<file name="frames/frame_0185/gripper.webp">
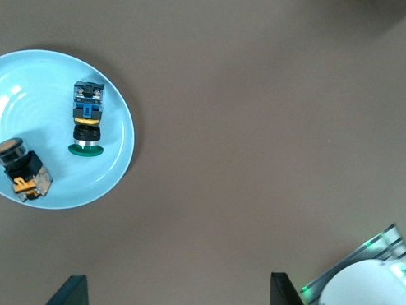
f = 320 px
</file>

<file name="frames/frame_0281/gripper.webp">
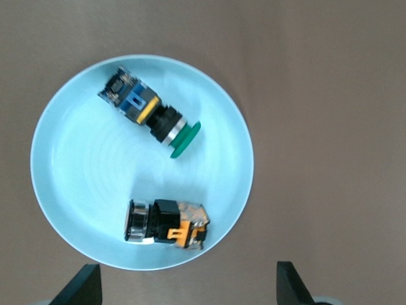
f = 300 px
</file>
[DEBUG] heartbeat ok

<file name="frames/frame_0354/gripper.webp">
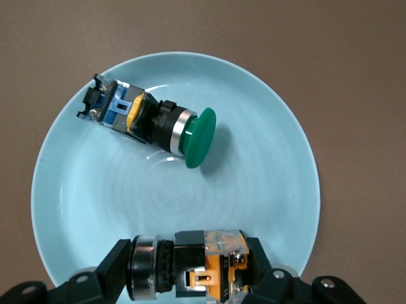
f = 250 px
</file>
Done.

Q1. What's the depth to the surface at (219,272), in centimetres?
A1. 12.3

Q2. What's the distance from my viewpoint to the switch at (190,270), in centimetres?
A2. 12.4

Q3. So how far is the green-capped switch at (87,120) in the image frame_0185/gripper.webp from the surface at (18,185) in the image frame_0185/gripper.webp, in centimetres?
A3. 11.0

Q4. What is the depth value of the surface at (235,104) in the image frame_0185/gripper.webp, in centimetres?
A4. 40.1

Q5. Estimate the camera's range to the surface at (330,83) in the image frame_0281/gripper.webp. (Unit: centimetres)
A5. 27.8

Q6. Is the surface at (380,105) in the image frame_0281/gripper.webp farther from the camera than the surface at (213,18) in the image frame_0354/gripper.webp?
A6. yep

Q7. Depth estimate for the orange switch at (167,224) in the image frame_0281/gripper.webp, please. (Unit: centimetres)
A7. 24.1

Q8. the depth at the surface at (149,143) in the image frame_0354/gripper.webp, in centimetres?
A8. 16.2

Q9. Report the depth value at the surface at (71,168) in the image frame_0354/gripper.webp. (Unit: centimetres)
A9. 17.9

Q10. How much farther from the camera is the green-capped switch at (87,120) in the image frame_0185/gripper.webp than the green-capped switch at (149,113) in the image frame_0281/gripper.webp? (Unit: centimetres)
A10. 10.8

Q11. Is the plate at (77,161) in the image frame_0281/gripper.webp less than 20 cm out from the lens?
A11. nope

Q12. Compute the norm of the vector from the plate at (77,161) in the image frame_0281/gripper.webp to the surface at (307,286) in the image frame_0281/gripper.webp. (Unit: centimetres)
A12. 26.0

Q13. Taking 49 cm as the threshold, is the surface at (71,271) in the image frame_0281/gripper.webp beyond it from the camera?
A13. nope

